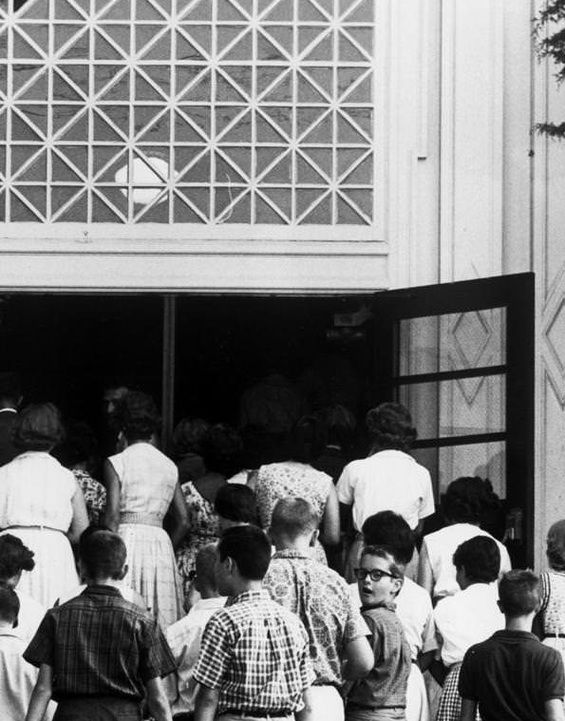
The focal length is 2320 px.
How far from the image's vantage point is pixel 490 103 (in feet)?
44.8

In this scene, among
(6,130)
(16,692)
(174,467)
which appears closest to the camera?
(16,692)

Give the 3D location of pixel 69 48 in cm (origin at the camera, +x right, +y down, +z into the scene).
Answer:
(-125, -183, 1363)

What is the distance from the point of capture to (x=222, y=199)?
44.6 ft

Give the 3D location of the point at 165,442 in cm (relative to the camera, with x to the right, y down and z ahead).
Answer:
(-73, 51, 1452)

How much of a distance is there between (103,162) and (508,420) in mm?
2895

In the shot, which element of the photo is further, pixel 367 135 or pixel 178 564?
pixel 367 135

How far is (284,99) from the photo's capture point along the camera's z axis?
1365 cm

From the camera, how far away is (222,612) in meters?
8.54

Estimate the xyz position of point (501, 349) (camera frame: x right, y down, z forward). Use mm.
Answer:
(1202, -62, 12770)

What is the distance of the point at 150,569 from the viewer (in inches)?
429

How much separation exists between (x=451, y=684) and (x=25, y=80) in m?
5.43

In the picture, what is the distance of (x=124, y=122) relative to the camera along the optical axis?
44.6 ft

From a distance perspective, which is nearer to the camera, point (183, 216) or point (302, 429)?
point (302, 429)

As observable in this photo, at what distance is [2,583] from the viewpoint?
913 centimetres

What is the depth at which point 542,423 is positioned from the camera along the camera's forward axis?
1339cm

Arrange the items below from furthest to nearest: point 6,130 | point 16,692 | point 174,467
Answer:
1. point 6,130
2. point 174,467
3. point 16,692

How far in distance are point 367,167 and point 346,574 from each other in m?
2.92

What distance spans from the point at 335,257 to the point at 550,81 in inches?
63.8

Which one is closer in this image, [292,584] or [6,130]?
[292,584]

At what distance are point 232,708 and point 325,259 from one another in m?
5.51

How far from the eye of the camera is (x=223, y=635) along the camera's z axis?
844cm

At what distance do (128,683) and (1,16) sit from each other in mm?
6106
